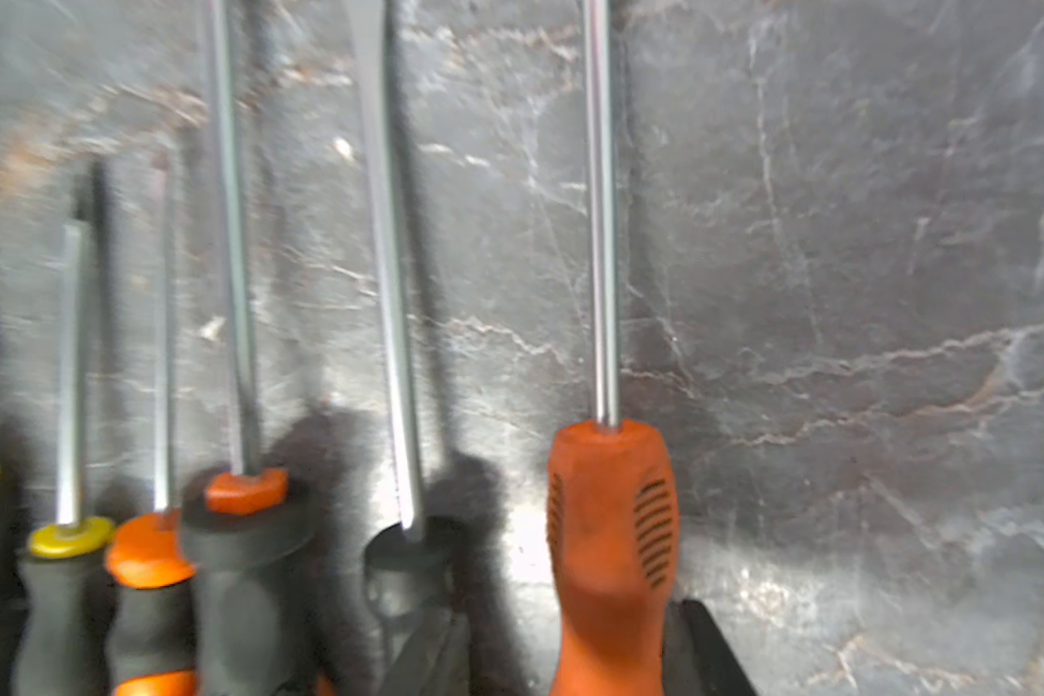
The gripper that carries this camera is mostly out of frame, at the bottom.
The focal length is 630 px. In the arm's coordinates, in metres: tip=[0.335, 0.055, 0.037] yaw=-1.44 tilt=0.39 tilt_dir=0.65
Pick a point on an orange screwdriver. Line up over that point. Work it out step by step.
Orange screwdriver: pixel (608, 514)
Going straight down, the gripper lands at: (572, 627)
Offset right in the image ≈ 0.005 m
Offset up in the image ≈ 0.018 m
Image right, in the arm's axes = (cos(yaw), sin(yaw)) = (cos(-1.44), sin(-1.44)) = (0.130, -0.991)
Image up, in the arm's axes = (-sin(yaw), cos(yaw)) = (0.991, 0.130)
Move = offset right * image right + offset up * image up = 0.005 * (0.130, -0.991) + 0.018 * (0.991, 0.130) = (0.018, -0.003) m
Target = tip + move = (0.335, 0.055) + (0.018, -0.003) = (0.353, 0.052) m
Distance to move = sqrt(0.018^2 + (-0.003)^2) = 0.018 m
Lined up before the move (within 0.02 m)? 0.018 < 0.02, so yes
